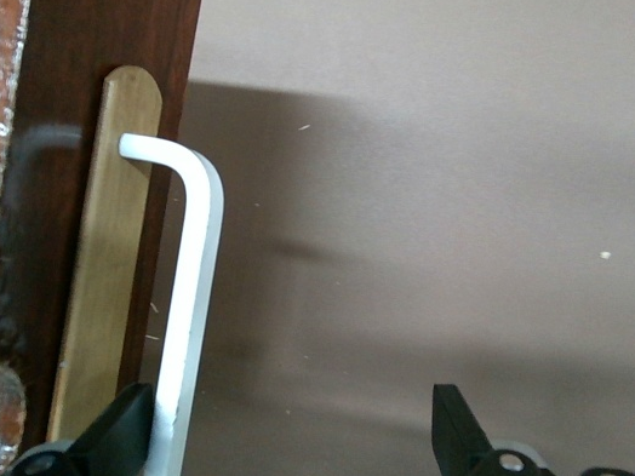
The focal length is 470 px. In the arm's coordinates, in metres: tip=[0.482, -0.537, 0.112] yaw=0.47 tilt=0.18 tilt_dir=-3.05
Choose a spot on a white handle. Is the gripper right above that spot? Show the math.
White handle: at (202, 223)
Going straight down, the gripper lands at: (343, 320)
Gap right in the picture ≈ -0.021 m
Gap up in the picture ≈ 0.063 m
Picture right, in the arm's axes = (cos(yaw), sin(yaw)) = (cos(0.47), sin(0.47)) = (0.892, 0.453)
Picture up, in the arm's axes = (-sin(yaw), cos(yaw)) = (-0.453, 0.892)
Move = gap right × picture right + gap up × picture up = -0.021 × (0.892, 0.453) + 0.063 × (-0.453, 0.892) = (-0.047, 0.047) m
New position = tip + move = (0.482, -0.537) + (-0.047, 0.047) = (0.435, -0.490) m
Distance to move = √((-0.047)² + 0.047²) = 0.066 m
Lined up (within 0.02 m)? 0.066 ≥ 0.02, so no
